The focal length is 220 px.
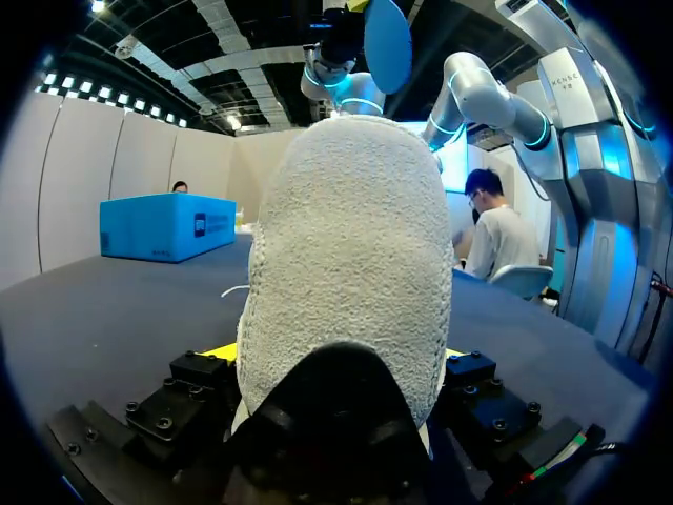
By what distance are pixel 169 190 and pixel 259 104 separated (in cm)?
375.5

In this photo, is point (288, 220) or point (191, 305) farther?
point (191, 305)

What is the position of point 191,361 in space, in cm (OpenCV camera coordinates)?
(-5.3, 3.8, 6.3)

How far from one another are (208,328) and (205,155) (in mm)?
2725

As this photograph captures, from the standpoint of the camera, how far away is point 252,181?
7.954 ft

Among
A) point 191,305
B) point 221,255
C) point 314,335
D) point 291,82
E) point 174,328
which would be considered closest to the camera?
point 314,335

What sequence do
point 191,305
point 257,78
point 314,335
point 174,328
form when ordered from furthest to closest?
point 257,78 > point 191,305 > point 174,328 > point 314,335

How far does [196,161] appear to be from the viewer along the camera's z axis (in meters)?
2.040

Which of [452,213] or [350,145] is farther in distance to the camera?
[452,213]

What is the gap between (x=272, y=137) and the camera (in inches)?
90.97

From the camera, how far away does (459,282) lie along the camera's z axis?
38.8cm

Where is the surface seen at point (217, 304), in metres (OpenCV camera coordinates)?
(-0.132, 0.053, 0.222)

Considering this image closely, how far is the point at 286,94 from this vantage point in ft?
13.455

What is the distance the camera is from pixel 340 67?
0.321m

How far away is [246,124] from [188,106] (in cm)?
175.1

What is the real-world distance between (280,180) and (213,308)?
20.0cm

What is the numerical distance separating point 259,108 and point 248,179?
356.6 cm

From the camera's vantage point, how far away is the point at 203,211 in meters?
0.465

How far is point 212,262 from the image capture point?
0.406 metres

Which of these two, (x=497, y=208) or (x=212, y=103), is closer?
(x=497, y=208)

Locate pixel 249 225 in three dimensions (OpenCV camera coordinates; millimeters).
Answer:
(-770, -290, 1905)

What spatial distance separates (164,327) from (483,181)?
49.74 inches

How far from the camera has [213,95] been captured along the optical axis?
3.593m
